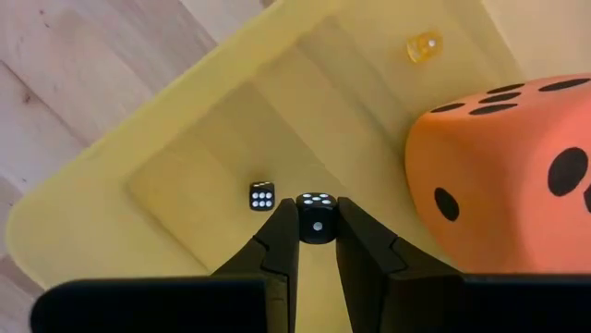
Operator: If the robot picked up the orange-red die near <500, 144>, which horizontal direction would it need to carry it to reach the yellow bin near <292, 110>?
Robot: Left.
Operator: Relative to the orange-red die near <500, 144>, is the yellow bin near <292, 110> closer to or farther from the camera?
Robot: Farther.
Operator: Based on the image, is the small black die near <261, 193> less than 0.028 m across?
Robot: Yes.
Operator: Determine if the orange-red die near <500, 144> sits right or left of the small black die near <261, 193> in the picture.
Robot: Right.
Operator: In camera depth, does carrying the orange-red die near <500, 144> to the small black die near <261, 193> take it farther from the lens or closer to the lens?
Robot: Farther.
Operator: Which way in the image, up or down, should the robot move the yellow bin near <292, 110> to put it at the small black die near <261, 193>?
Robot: Down.
